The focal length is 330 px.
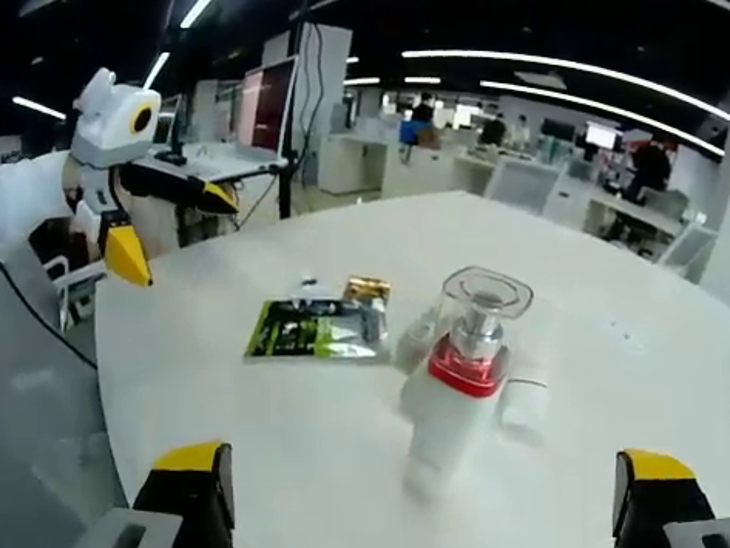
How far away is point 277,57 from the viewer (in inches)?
166.40

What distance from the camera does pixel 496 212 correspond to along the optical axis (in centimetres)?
94.2

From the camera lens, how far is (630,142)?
3523 millimetres

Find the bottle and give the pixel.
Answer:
(456, 377)

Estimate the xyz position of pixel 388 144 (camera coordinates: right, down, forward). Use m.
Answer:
(0.196, -1.334, 3.167)

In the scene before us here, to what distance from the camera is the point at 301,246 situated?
606 millimetres

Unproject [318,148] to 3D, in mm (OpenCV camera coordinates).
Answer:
(-672, -1683, 4169)

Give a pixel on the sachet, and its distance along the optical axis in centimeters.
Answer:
(317, 331), 36.9 centimeters

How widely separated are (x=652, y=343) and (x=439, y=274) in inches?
14.97

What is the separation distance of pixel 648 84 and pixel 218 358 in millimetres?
5602

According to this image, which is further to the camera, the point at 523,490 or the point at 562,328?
the point at 562,328

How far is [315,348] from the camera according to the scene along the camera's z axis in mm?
342

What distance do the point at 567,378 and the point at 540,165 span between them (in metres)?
1.721

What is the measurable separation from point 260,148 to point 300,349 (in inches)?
24.00

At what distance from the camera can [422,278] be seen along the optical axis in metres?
0.508

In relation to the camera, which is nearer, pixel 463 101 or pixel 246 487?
pixel 246 487

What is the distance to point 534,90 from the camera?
14.340ft

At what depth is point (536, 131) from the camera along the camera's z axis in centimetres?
454.0

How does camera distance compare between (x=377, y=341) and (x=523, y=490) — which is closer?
(x=523, y=490)
